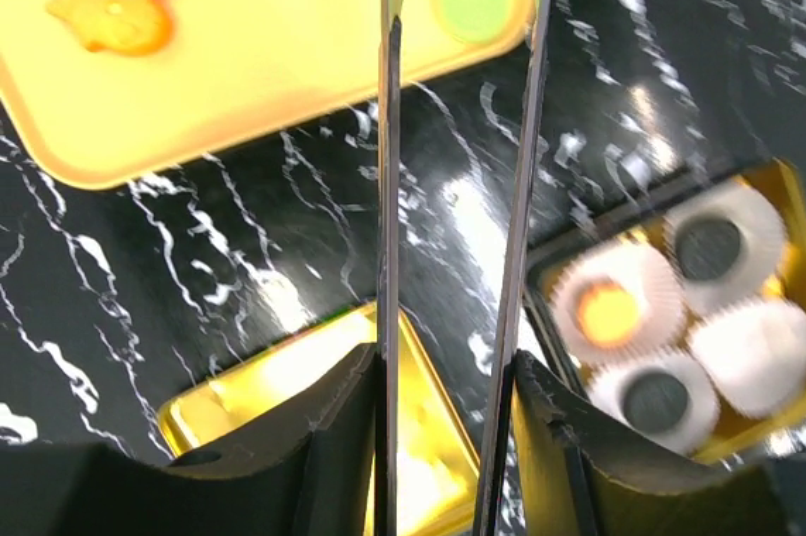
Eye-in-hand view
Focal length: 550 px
Query: To move the orange tray at column 274, row 44 to the centre of the picture, should it be slid right or left?
Result: right
Query: After a vertical cut through the gripper's center, which piece, left or right, should I keep to hold on to the orange fish-shaped cookie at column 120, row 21?
Result: left
